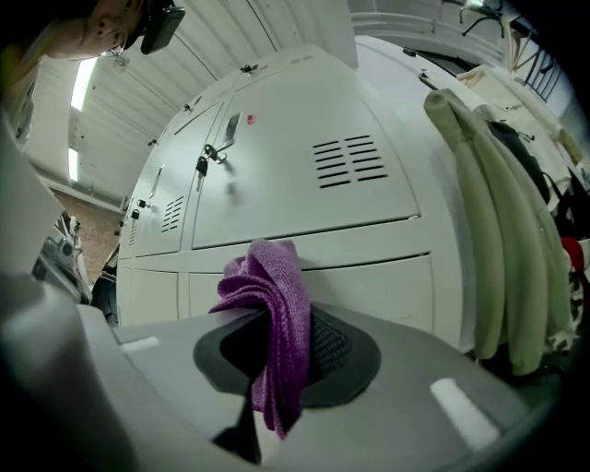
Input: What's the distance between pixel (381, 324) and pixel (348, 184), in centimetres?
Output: 11.1 cm
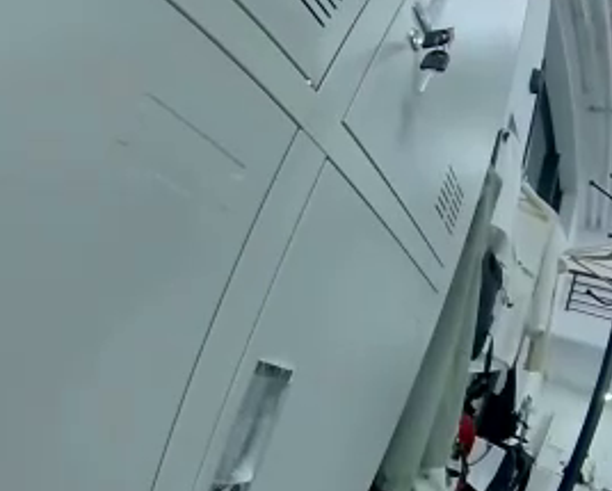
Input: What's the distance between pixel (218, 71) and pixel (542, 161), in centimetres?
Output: 557.5 cm
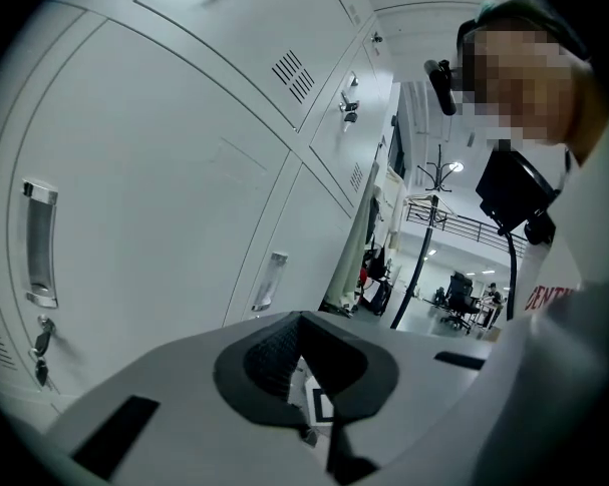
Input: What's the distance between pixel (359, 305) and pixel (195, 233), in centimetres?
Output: 202.4 cm
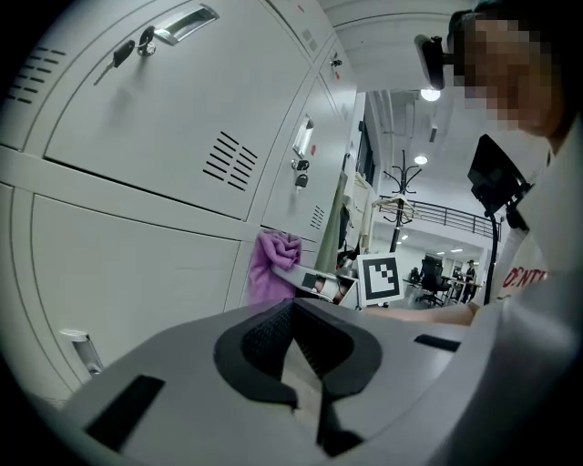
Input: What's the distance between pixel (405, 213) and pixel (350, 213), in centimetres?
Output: 54.8 cm
